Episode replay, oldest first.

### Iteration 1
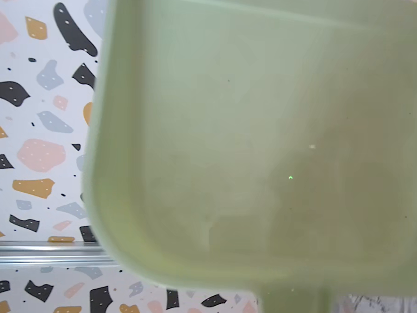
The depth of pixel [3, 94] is 481 mm.
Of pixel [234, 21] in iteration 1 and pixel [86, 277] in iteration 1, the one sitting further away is pixel [86, 277] in iteration 1.
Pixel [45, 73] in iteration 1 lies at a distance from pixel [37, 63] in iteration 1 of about 13 mm.

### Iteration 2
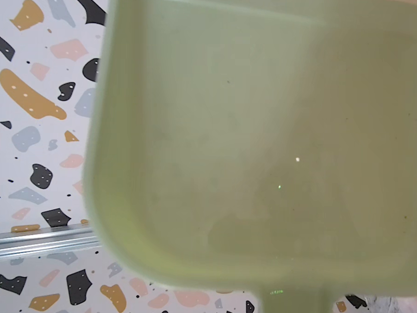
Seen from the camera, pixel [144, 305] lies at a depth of 575 mm.
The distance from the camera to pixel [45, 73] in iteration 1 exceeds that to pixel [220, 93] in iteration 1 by 342 mm.
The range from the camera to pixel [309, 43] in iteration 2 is 123 mm.

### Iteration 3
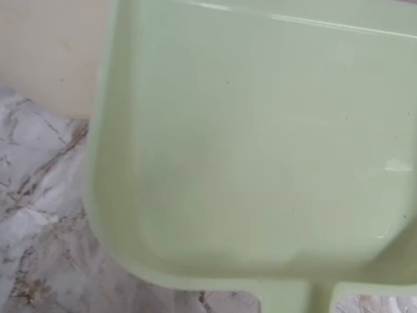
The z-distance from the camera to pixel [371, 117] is 117 mm.
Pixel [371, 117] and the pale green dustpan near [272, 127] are 41 mm apart.
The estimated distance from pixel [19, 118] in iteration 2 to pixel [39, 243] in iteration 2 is 233 mm.
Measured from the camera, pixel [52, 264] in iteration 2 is 619 mm away.

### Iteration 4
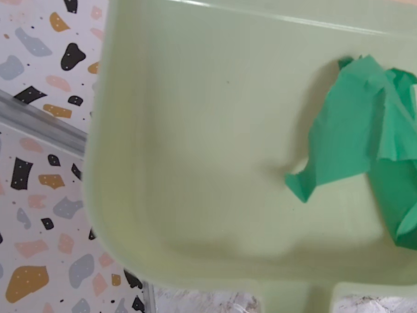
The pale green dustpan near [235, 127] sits 125 mm from the camera.
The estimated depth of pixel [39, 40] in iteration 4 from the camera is 528 mm.

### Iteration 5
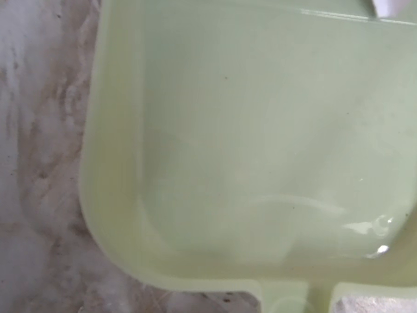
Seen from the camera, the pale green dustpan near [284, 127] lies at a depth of 114 mm.
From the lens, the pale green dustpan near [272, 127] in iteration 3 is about 122 mm away.
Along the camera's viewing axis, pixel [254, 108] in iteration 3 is 125 mm out.
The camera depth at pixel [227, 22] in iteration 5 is 127 mm.
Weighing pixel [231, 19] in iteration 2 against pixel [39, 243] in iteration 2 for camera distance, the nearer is pixel [231, 19] in iteration 2.
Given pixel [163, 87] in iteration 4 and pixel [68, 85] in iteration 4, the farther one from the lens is pixel [68, 85] in iteration 4.
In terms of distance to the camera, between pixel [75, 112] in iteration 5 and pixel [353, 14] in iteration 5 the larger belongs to pixel [75, 112] in iteration 5.
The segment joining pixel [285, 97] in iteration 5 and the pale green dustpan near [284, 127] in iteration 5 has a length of 11 mm.
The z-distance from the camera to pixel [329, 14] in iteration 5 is 121 mm.
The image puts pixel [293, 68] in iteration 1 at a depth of 124 mm.
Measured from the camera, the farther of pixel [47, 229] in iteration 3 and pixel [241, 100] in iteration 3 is pixel [47, 229] in iteration 3.
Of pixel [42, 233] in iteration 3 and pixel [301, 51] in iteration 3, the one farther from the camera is pixel [42, 233] in iteration 3.
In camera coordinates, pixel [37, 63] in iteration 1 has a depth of 459 mm.
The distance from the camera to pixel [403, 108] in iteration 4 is 109 mm.
